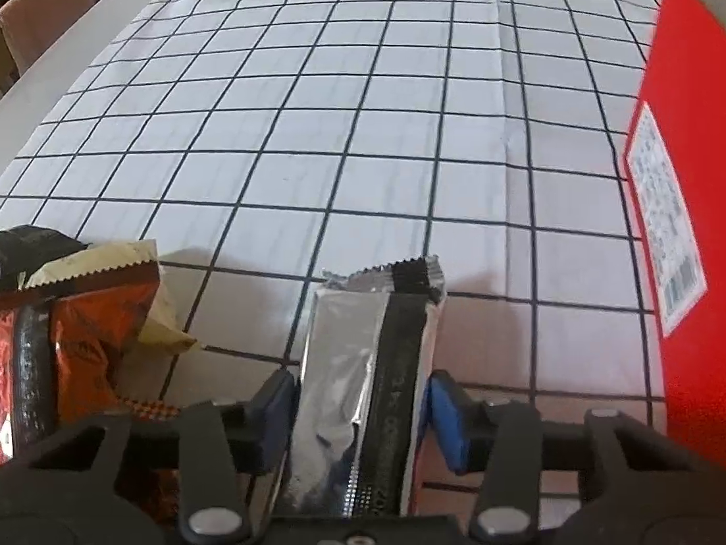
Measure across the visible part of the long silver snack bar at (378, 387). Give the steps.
True span ≈ 3.5 cm
Opposite edges: (300, 374), (424, 396)
Span in the image = √((424 − 300)² + (396 − 374)²) = 126 px
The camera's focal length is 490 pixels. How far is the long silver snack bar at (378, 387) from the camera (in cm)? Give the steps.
Distance from the camera = focal length × true span / span in the image = 490 × 3.5 / 126 = 13.6 cm
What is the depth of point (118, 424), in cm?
7.9
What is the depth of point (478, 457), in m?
0.09
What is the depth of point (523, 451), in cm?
7.4
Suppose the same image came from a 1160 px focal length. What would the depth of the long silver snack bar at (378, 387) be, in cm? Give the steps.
Distance from the camera = focal length × true span / span in the image = 1160 × 3.5 / 126 = 32.2 cm
